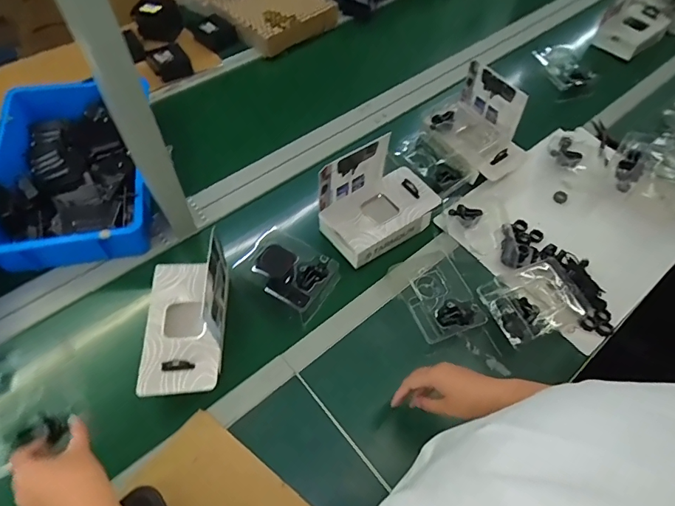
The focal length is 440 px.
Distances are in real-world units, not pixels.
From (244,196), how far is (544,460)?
3.942ft

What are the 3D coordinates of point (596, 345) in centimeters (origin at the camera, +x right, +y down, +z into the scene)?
(45.1, 16.2, 76.5)

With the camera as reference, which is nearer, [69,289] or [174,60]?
[69,289]

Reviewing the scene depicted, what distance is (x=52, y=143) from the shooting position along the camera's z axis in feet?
3.005

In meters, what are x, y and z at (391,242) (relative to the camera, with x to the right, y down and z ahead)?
(0.102, -0.020, 0.839)

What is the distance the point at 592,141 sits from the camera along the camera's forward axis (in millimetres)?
1033

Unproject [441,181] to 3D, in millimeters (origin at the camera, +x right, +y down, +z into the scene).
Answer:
(215, -149, 908)

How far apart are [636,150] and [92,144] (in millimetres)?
1156

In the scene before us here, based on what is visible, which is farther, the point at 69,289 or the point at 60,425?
the point at 69,289

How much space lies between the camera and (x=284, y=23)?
1.218 m

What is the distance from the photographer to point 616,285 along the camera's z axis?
0.898 metres

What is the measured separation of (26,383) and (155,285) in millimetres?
222

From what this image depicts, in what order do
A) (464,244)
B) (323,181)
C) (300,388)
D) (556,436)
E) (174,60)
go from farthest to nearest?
(174,60) → (464,244) → (323,181) → (300,388) → (556,436)

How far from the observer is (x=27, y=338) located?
0.828 m

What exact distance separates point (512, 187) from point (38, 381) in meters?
0.880

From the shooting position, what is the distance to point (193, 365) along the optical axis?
663 millimetres

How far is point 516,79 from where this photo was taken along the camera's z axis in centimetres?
139.5

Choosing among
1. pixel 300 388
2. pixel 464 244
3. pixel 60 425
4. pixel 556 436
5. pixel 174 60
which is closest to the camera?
pixel 556 436

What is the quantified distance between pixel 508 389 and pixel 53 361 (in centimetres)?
59.3

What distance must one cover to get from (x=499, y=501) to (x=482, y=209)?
0.689 meters

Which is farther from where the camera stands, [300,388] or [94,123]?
[94,123]

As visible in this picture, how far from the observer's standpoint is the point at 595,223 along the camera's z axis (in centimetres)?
91.1

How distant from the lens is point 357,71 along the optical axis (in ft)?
5.126
